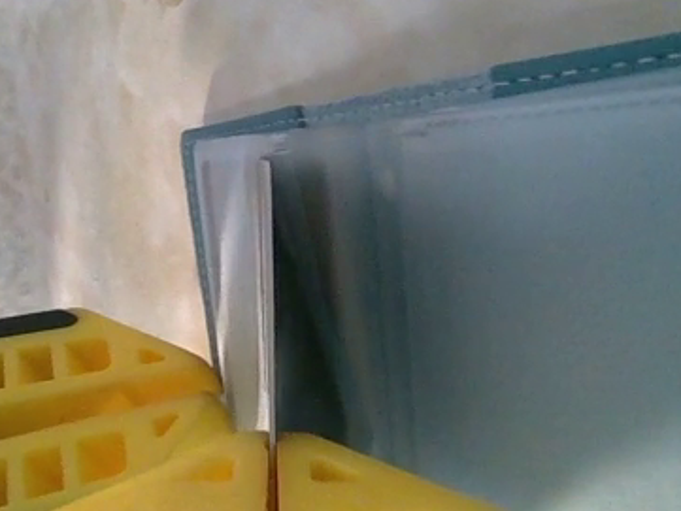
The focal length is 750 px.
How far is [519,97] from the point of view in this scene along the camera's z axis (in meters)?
0.101

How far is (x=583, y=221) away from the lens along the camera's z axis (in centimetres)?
9.5

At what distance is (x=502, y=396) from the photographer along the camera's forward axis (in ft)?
0.358

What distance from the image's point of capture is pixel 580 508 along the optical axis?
0.332ft

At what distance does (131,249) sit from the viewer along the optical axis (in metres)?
0.225

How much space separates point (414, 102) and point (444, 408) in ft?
0.157

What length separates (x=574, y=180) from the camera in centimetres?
9.5

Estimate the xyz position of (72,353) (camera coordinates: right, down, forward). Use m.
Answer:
(-0.062, 0.023, 0.169)

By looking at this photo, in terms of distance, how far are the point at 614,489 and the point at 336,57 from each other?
8.0cm

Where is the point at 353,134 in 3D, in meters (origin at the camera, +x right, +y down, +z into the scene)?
(0.002, -0.021, 0.129)

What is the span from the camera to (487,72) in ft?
0.346

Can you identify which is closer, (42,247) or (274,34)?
(274,34)

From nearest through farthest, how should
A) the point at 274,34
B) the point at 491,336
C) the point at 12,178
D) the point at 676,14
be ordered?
the point at 676,14 → the point at 491,336 → the point at 274,34 → the point at 12,178

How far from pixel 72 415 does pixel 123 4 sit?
115mm

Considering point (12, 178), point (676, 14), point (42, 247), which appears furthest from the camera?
point (12, 178)

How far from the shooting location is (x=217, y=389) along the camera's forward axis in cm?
17.2

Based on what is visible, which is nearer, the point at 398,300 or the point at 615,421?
the point at 615,421

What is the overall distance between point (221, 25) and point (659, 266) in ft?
0.361

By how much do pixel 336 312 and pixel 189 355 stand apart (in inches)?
2.05

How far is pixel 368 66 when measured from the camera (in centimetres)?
12.5

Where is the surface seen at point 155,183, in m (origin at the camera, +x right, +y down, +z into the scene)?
(-0.052, -0.020, 0.203)

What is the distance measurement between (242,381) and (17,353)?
0.051 m

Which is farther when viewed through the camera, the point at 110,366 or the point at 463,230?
the point at 110,366
